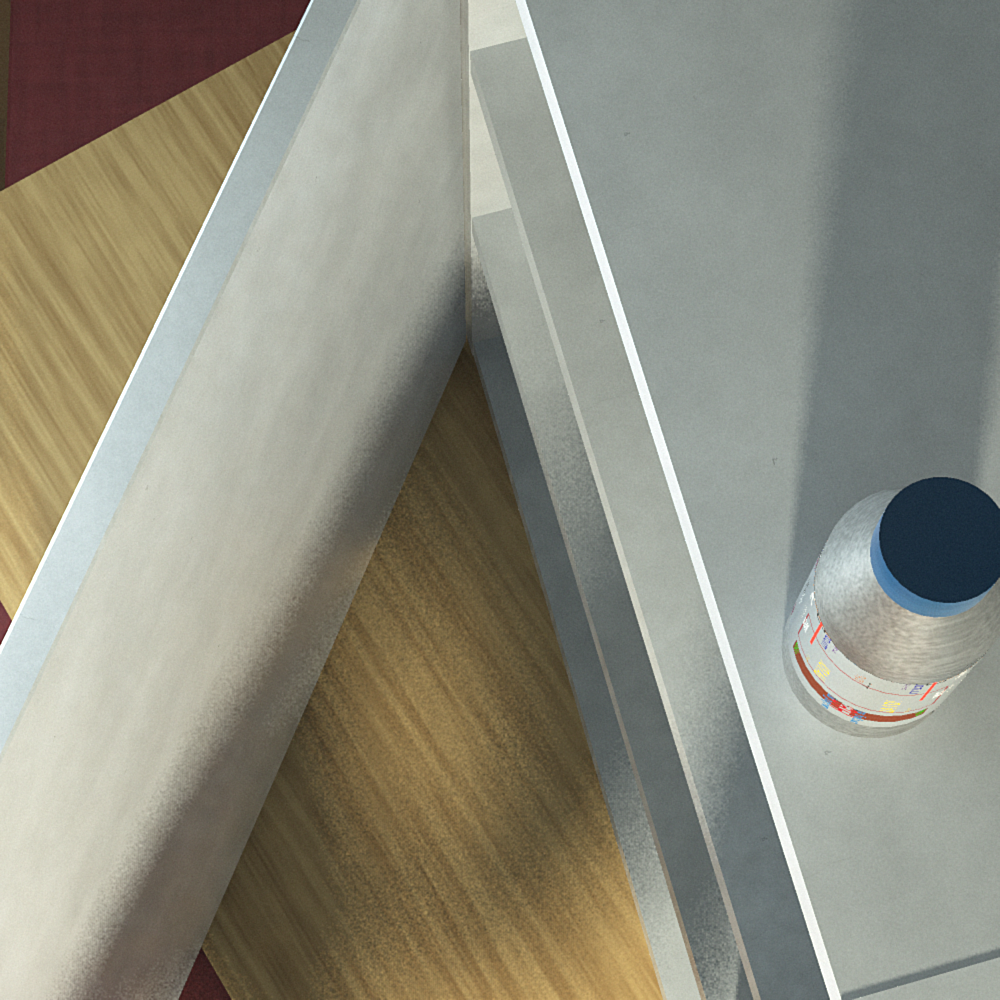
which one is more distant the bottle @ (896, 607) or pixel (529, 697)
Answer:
pixel (529, 697)
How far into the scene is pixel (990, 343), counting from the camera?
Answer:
about 66.4cm
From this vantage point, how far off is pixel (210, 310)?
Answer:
about 66.6cm
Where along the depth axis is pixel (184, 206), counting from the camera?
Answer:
about 117.7cm
